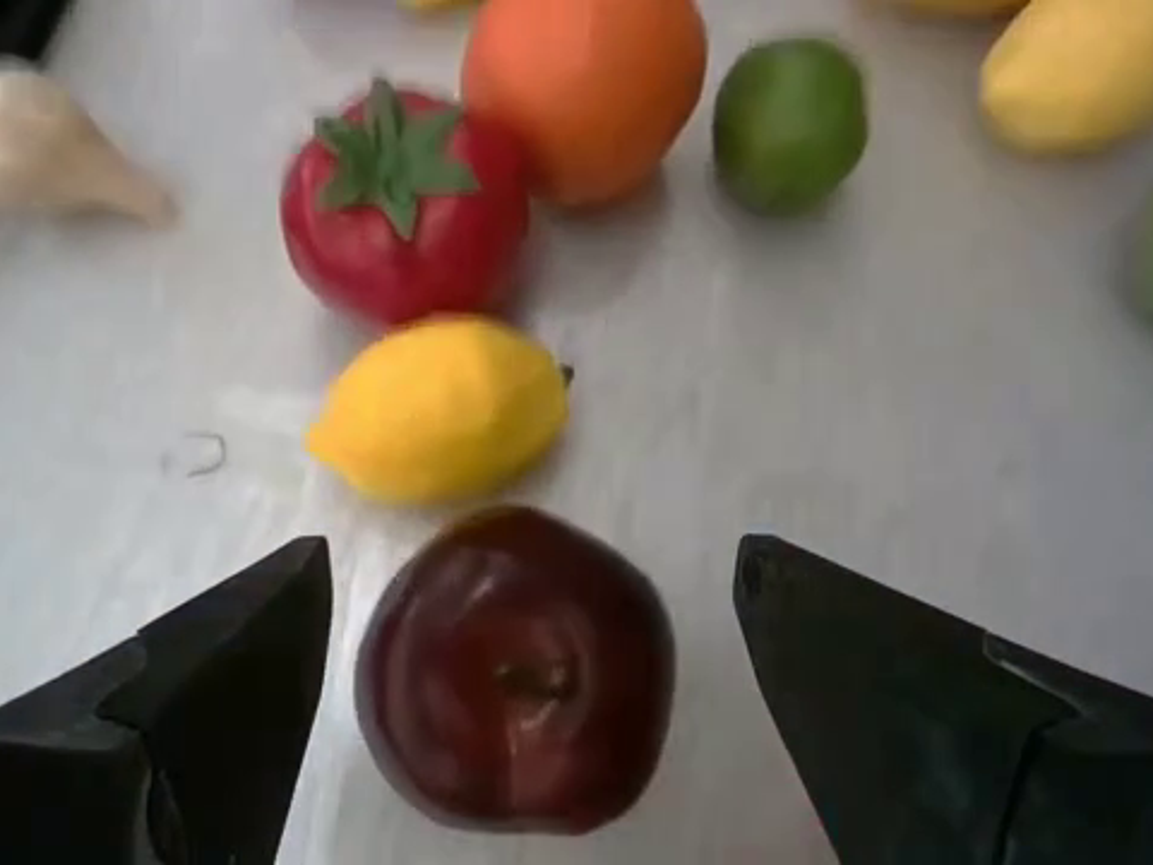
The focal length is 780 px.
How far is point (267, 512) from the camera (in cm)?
23.6
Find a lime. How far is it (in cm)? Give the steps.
Pixel: (789, 118)
Endpoints: (712, 133), (867, 121)
Apparent size = sqrt((867 - 712)^2 + (133 - 121)^2) = 155 px
Physical size ≈ 4.6 cm
Distance from the camera = focal length * physical size / apparent size = 780 * 4.6 / 155 = 23.1 cm
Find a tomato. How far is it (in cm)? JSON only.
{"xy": [404, 203], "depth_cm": 20.0}
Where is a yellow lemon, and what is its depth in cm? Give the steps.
Pixel: (435, 412)
Endpoints: (369, 499), (517, 329)
Apparent size = sqrt((517 - 369)^2 + (499 - 329)^2) = 225 px
Physical size ≈ 6.0 cm
Distance from the camera = focal length * physical size / apparent size = 780 * 6.0 / 225 = 20.8 cm
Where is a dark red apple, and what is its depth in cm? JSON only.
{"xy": [512, 666], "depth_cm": 14.2}
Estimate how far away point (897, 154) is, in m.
0.267
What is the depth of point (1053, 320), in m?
0.242
